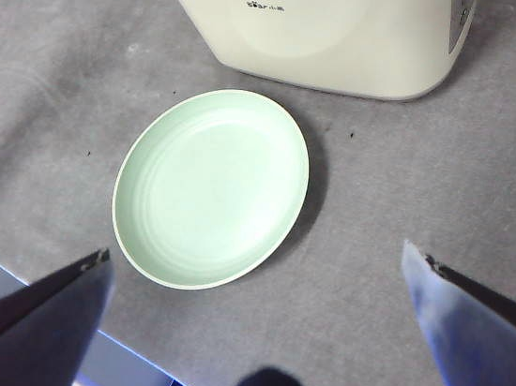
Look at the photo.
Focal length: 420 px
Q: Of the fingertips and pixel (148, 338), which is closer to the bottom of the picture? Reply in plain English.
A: Pixel (148, 338) is closer to the bottom edge than the fingertips.
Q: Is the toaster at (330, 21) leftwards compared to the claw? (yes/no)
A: No.
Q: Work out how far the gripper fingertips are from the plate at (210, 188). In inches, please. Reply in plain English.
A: The plate at (210, 188) lies roughly 11.2 inches from the fingertips.
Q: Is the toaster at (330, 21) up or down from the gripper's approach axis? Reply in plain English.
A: In the end effector's frame, the vertical direction toward the toaster at (330, 21) is up.
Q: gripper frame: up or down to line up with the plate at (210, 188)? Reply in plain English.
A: In the gripper's frame, the vertical direction toward the plate at (210, 188) is down.
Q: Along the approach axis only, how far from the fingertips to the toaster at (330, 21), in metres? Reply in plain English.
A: The approach depth from the fingertips to the toaster at (330, 21) is about 0.210 metres.
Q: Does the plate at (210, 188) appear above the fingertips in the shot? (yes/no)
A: Yes.
